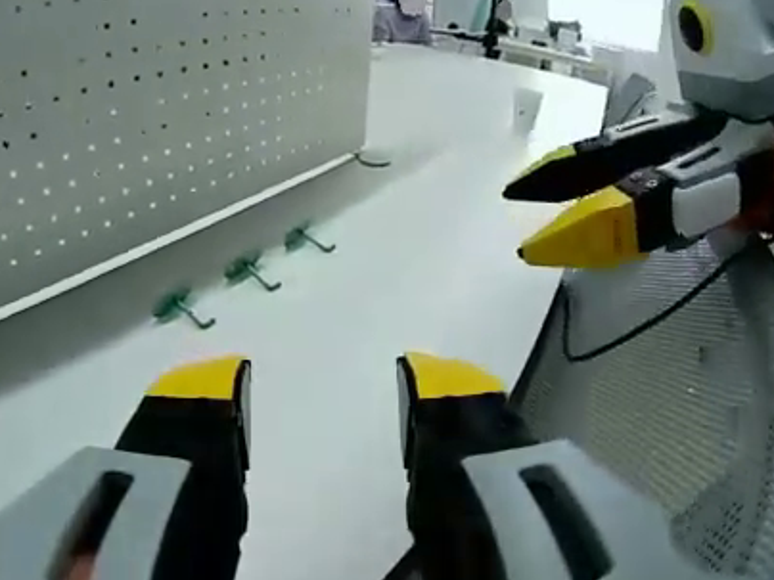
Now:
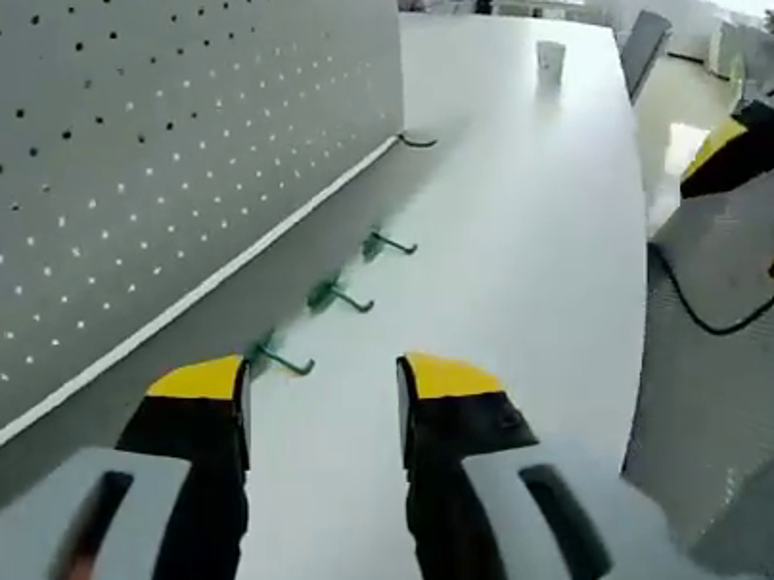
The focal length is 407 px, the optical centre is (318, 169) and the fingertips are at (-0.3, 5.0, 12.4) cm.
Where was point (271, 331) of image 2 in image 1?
[187, 290]
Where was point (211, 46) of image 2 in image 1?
[187, 47]
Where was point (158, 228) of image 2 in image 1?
[114, 189]
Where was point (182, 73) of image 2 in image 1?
[159, 66]
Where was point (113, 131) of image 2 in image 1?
[91, 103]
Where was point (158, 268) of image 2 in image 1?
[108, 222]
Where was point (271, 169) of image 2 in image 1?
[222, 159]
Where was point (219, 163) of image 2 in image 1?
[177, 145]
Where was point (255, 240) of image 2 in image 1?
[201, 216]
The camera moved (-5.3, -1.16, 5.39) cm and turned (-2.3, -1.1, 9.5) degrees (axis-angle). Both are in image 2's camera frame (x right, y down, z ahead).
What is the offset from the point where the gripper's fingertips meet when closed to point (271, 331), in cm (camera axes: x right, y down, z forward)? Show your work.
Match in image 1: (187, 290)
Lens distortion: too large to triangulate
Depth ≈ 29.4 cm
Right of the camera ≈ -3.7 cm
Down from the camera ≈ 12.5 cm
Offset = (right, down, depth) - fingertips = (-3.7, 12.5, 29.4) - (-0.3, 5.0, 12.4) = (-3.4, 7.5, 17.0) cm
Between the fingers? no
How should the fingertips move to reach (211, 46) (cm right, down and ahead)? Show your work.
Match in image 1: (187, 47)
Lens distortion: too large to triangulate
Depth ≈ 30.1 cm
Right of the camera ≈ -8.4 cm
Down from the camera ≈ -9.6 cm
Offset = (right, down, depth) - fingertips = (-8.4, -9.6, 30.1) - (-0.3, 5.0, 12.4) = (-8.1, -14.6, 17.7) cm
Between the fingers? no
